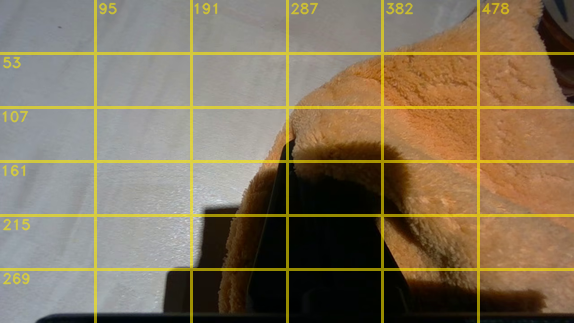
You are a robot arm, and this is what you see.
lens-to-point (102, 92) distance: 164 millimetres.
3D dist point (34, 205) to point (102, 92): 69 millimetres.
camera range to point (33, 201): 151 millimetres.
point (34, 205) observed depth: 150 millimetres.
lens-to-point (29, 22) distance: 168 millimetres.
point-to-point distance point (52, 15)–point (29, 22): 13 millimetres.
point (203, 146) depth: 162 millimetres.
